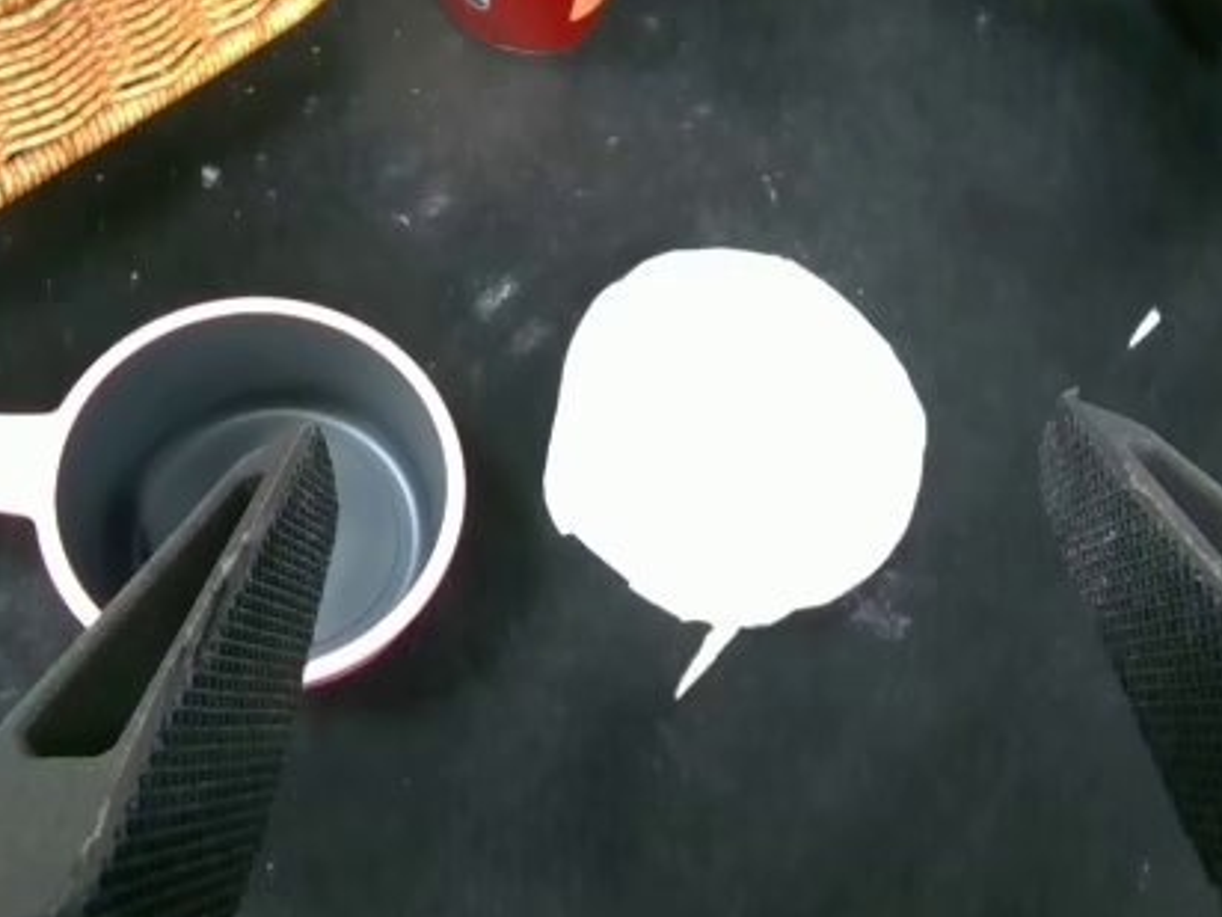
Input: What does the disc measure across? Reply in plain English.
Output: 104 millimeters
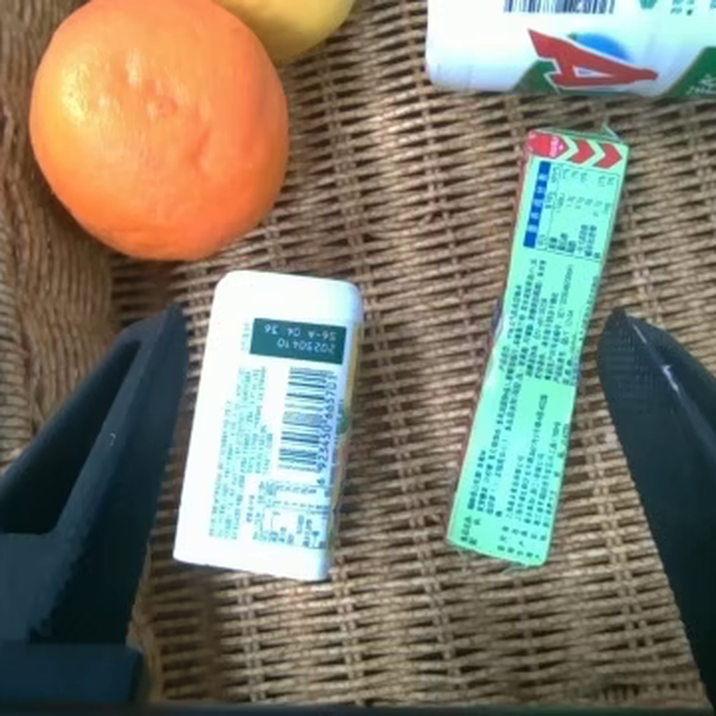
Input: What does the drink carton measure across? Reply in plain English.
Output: 40 millimeters
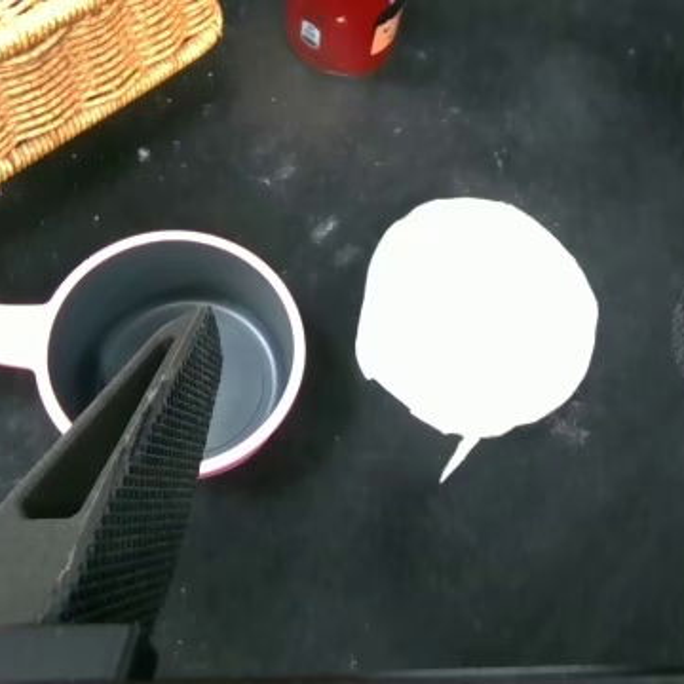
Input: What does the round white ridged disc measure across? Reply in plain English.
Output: 103 millimeters
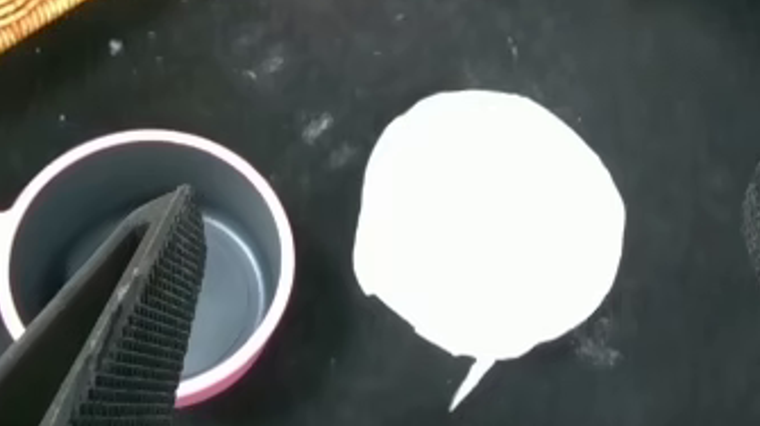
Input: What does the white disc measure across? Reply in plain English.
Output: 104 millimeters
